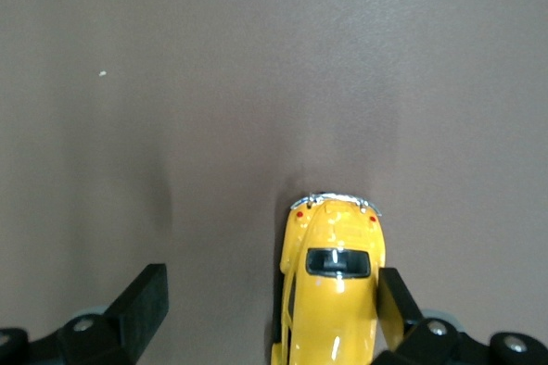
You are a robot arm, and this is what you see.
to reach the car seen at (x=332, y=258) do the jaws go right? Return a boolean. true
